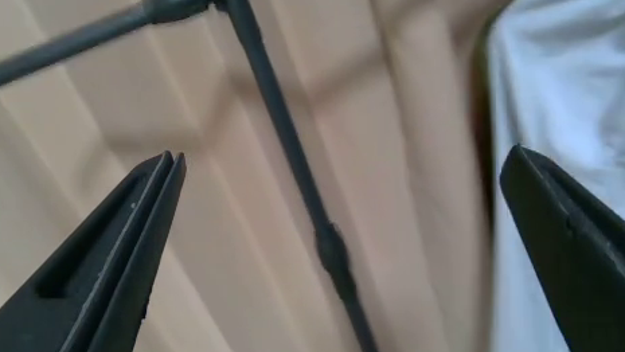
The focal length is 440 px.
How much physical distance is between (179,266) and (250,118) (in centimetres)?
25.2

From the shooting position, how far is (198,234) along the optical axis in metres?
0.662

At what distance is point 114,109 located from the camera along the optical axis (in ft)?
1.809

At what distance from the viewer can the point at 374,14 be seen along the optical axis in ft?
1.860

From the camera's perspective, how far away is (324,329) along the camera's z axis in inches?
31.08

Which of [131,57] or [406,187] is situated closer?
[131,57]

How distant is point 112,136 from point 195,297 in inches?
11.18

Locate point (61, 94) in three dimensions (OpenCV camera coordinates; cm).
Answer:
(-30.1, -9.8, 52.6)

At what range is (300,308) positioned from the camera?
774 millimetres

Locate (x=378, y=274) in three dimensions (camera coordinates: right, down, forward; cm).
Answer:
(12.5, 18.6, 82.6)

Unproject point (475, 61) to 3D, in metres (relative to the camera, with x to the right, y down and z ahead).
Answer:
(0.232, -0.163, 0.626)

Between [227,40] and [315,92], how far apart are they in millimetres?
156

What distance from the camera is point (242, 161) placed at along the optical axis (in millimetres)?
632

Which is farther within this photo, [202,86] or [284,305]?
[284,305]

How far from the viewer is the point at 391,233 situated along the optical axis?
0.770 m

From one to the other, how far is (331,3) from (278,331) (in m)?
0.565

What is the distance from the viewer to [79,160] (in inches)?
22.50

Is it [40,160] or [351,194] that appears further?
[351,194]

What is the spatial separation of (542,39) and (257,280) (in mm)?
541

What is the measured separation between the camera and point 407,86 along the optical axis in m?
0.583

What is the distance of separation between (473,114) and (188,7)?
0.458 metres
